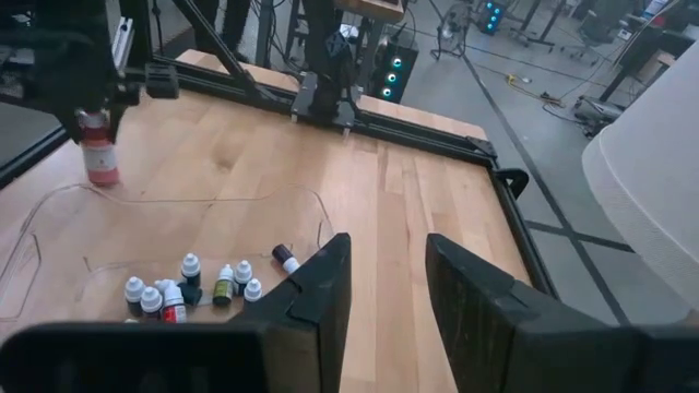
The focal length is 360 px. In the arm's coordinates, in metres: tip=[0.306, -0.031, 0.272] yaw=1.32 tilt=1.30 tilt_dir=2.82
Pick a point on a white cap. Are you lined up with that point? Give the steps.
White cap: pixel (134, 285)
Where the gripper would land, going straight down: below the image
Offset right in the image ≈ -0.156 m
Offset up in the image ≈ 0.139 m
Image right, in the arm's axes = (cos(yaw), sin(yaw)) = (cos(1.32), sin(1.32)) = (0.248, 0.969)
Image up, in the arm's axes = (-sin(yaw), cos(yaw)) = (-0.969, 0.248)
Move = offset right * image right + offset up * image up = -0.156 * (0.248, 0.969) + 0.139 * (-0.969, 0.248) = (-0.173, -0.117) m
Goal = tip + move = (0.306, -0.031) + (-0.173, -0.117) = (0.133, -0.148) m
Distance to move = sqrt((-0.173)^2 + (-0.117)^2) = 0.209 m
Lined up (within 0.02 m)? 0.209 >= 0.02, so no
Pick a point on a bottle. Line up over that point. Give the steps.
Bottle: pixel (222, 299)
Where the gripper would land, going straight down: below the image
Offset right in the image ≈ -0.078 m
Offset up in the image ≈ 0.155 m
Image right, in the arm's axes = (cos(yaw), sin(yaw)) = (cos(1.32), sin(1.32)) = (0.248, 0.969)
Image up, in the arm's axes = (-sin(yaw), cos(yaw)) = (-0.969, 0.248)
Move = offset right * image right + offset up * image up = -0.078 * (0.248, 0.969) + 0.155 * (-0.969, 0.248) = (-0.170, -0.037) m
Goal = tip + move = (0.306, -0.031) + (-0.170, -0.037) = (0.136, -0.068) m
Distance to move = sqrt((-0.170)^2 + (-0.037)^2) = 0.174 m
Lined up before the move (within 0.02 m)? 0.174 >= 0.02, so no
